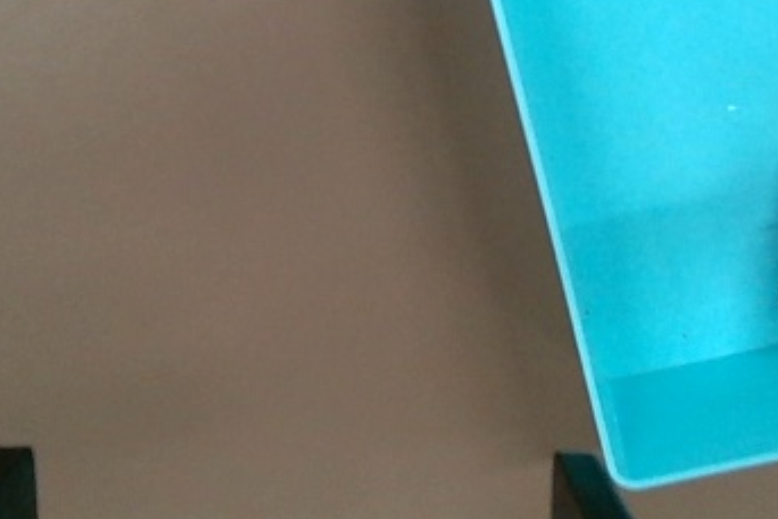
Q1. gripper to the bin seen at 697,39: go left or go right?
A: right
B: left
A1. A: right

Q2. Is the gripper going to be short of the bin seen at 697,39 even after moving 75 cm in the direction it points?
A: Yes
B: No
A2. B: No

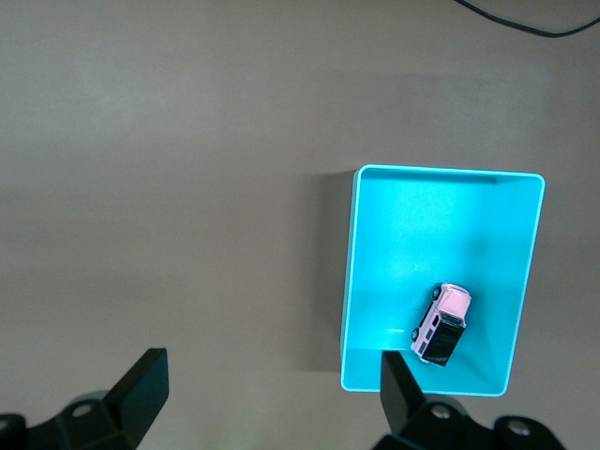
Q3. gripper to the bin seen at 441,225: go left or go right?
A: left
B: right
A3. B: right

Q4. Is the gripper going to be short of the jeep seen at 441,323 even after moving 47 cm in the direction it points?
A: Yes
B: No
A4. B: No

